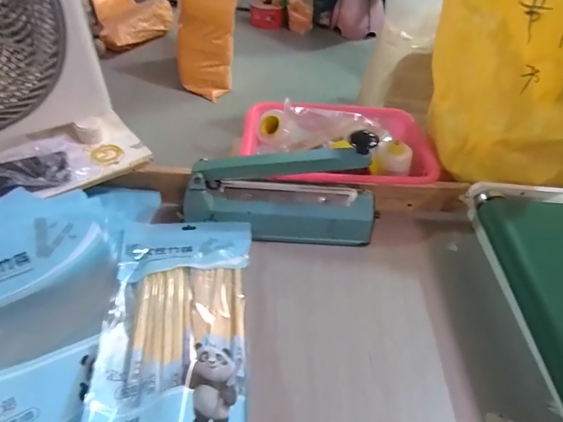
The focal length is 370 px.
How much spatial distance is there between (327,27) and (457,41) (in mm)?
2294

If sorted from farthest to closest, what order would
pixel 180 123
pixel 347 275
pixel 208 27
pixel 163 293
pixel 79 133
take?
pixel 180 123 > pixel 208 27 > pixel 79 133 > pixel 347 275 > pixel 163 293

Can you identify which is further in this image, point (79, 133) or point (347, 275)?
point (79, 133)

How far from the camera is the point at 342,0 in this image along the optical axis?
253.9 cm

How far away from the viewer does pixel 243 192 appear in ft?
1.948

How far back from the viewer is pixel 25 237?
1.682ft

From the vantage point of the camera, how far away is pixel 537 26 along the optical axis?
485 millimetres

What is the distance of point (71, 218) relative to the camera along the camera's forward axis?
1.794ft

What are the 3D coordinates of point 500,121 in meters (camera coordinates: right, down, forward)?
(0.344, -0.140, 0.577)

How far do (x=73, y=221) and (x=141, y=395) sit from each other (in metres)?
0.273

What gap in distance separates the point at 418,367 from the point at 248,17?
2670 millimetres

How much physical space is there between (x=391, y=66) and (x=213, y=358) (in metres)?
1.017

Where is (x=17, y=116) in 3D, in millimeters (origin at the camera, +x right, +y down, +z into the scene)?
(-406, -145, 588)

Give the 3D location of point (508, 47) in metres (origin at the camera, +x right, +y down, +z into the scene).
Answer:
(0.339, -0.243, 0.546)

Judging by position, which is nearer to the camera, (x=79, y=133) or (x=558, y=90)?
(x=558, y=90)

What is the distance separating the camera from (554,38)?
1.554 feet

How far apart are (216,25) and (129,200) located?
1.397m

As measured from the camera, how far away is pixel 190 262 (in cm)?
53.5

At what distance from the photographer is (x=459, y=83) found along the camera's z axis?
0.630 m

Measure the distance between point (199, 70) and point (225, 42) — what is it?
0.185 metres

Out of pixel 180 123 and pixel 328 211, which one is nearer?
pixel 328 211

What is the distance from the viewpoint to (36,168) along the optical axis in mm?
590

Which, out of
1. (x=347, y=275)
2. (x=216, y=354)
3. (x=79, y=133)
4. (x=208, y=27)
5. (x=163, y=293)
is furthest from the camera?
(x=208, y=27)
